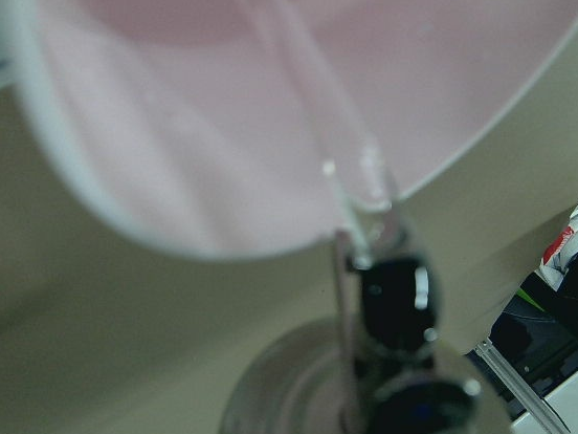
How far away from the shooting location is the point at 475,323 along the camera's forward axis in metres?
0.958

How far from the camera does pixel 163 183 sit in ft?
0.211

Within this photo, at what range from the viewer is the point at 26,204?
0.196 metres

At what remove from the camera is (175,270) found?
11.10 inches

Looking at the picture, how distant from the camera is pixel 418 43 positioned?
8.7cm

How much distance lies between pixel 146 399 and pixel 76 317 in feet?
0.499

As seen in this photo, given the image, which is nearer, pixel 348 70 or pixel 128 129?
pixel 128 129

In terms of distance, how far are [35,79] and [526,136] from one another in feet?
1.338

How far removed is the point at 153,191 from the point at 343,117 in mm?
42

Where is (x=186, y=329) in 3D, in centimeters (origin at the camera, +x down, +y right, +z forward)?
(7.9, -7.1, 34.1)

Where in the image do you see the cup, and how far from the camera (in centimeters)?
(227, 142), 8.2 centimeters

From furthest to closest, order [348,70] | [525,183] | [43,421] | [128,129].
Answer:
1. [525,183]
2. [43,421]
3. [348,70]
4. [128,129]

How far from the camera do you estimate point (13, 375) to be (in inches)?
10.72

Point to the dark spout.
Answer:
(393, 281)

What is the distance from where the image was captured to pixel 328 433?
19.6 cm

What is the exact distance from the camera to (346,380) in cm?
20.6

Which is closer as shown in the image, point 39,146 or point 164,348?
point 39,146

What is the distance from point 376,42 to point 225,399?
458 millimetres

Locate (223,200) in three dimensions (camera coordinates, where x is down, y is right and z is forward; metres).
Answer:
(-0.002, -0.010, 0.072)
